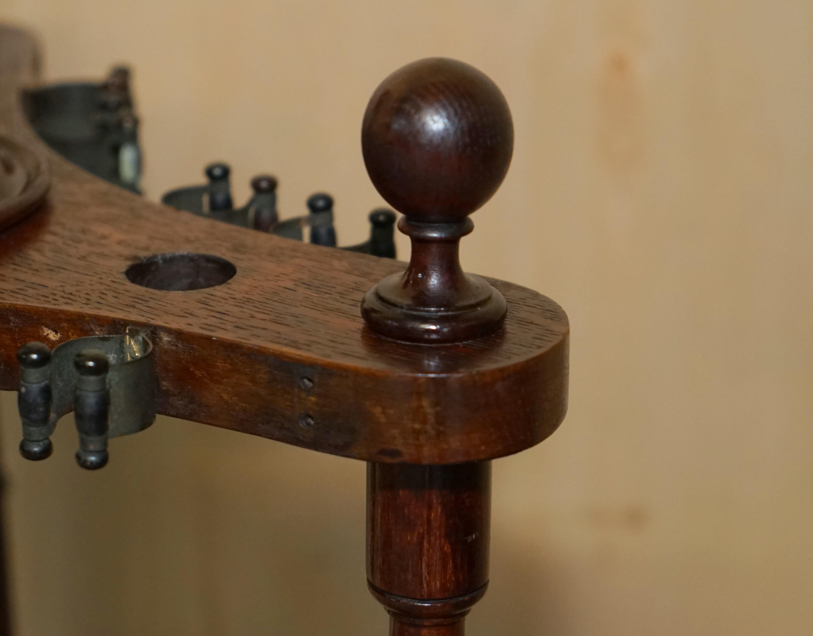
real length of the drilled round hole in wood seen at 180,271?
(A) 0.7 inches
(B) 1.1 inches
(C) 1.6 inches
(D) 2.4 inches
C

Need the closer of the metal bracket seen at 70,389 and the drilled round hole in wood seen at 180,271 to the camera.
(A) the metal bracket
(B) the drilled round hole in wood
A

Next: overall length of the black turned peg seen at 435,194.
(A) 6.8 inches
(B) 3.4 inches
B

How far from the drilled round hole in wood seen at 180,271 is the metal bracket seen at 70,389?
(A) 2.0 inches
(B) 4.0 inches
B

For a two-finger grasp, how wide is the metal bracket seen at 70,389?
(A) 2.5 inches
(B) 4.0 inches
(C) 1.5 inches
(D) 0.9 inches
C

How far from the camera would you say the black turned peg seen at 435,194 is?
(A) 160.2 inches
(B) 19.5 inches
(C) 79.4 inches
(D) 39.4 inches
B

